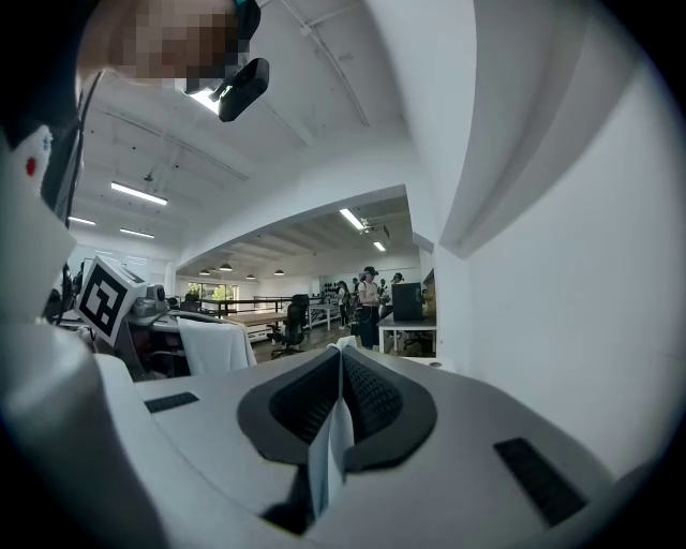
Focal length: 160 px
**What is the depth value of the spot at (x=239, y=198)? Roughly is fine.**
That's 266cm.

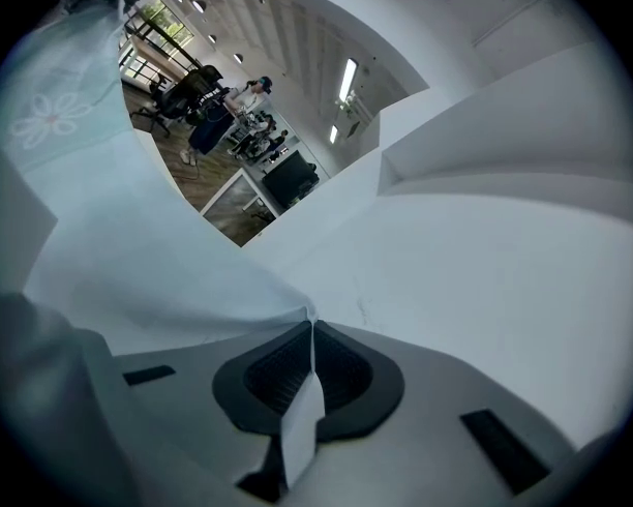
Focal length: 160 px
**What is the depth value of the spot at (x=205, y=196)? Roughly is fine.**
That's 173cm.

